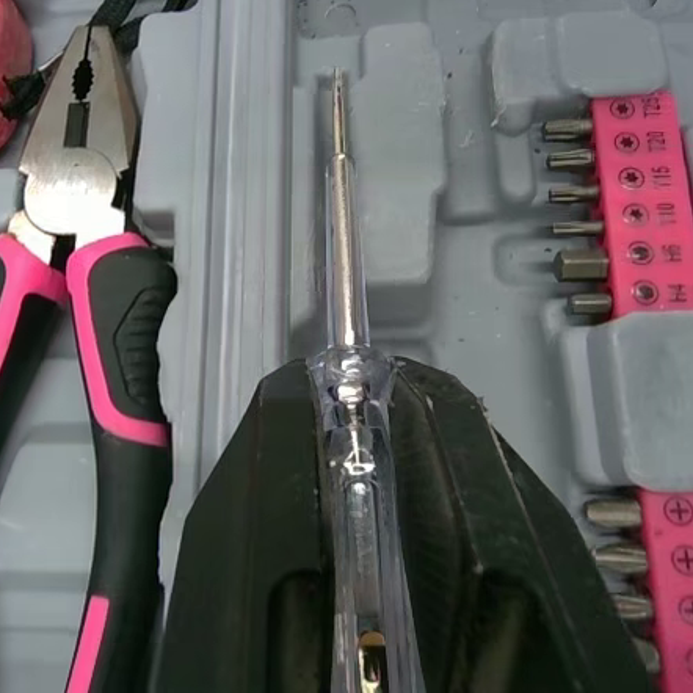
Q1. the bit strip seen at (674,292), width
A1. Approximately 17 millimeters.

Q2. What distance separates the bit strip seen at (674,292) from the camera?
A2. Approximately 113 millimeters.

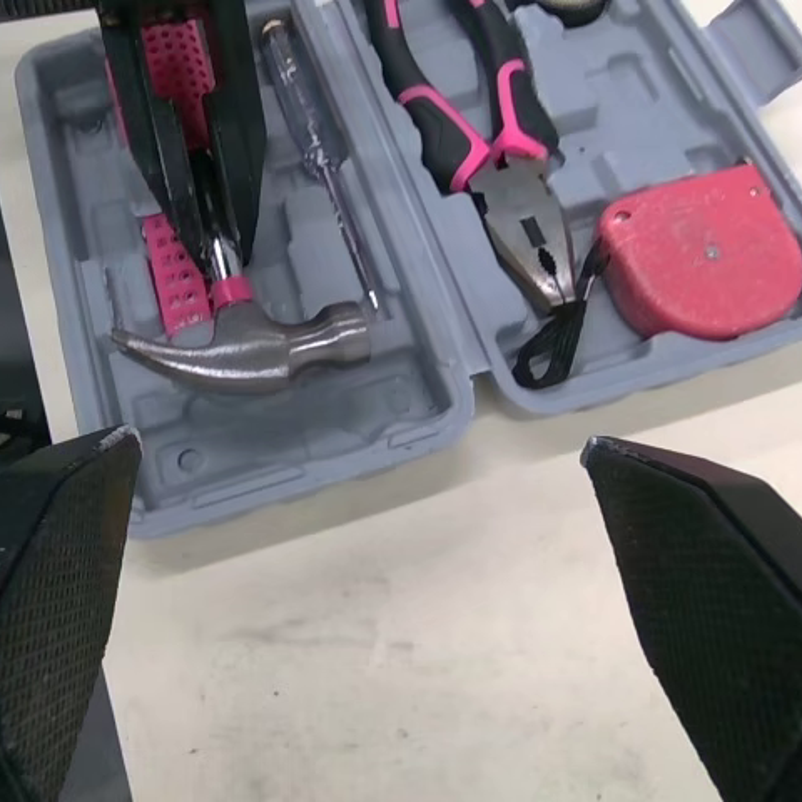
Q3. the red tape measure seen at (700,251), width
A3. Approximately 60 millimeters.

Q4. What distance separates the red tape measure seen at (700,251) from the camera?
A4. Approximately 208 millimeters.

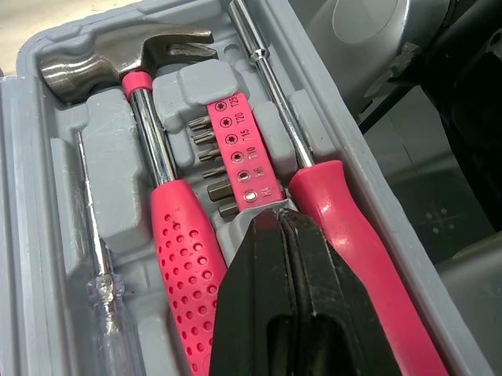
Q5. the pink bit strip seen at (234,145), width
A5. Approximately 15 millimeters.

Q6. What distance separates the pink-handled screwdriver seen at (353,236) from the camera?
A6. Approximately 95 millimeters.

